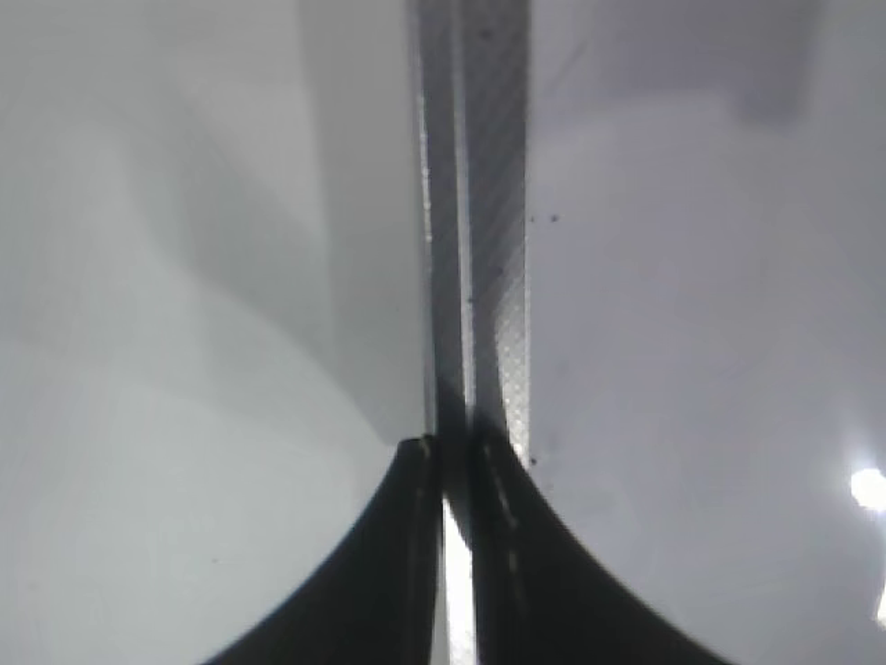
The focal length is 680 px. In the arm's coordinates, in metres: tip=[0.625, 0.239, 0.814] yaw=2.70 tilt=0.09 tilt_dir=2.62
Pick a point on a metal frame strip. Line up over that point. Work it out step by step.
Metal frame strip: at (479, 209)
Spot straight below the gripper: (450, 459)
Offset right in the picture ≈ 0.004 m
Offset up in the picture ≈ 0.052 m
Picture right, in the arm's axes = (cos(yaw), sin(yaw)) = (cos(2.70), sin(2.70)) = (-0.904, 0.427)
Picture up, in the arm's axes = (-sin(yaw), cos(yaw)) = (-0.427, -0.904)
Move = offset right × picture right + offset up × picture up = 0.004 × (-0.904, 0.427) + 0.052 × (-0.427, -0.904) = (-0.026, -0.045) m
Target = tip + move = (0.625, 0.239) + (-0.026, -0.045) = (0.599, 0.194) m
Length of the move = √((-0.026)² + (-0.045)²) = 0.052 m
Lined up before the move (within 0.02 m)? 0.052 ≥ 0.02, so no
